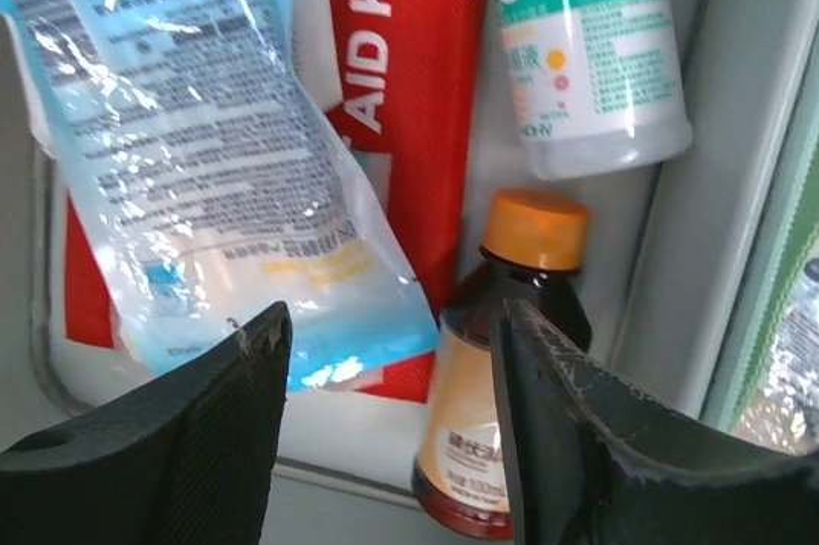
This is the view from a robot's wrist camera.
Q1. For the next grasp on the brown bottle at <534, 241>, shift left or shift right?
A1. right

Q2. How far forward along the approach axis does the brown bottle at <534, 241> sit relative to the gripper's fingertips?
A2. roughly 32 mm

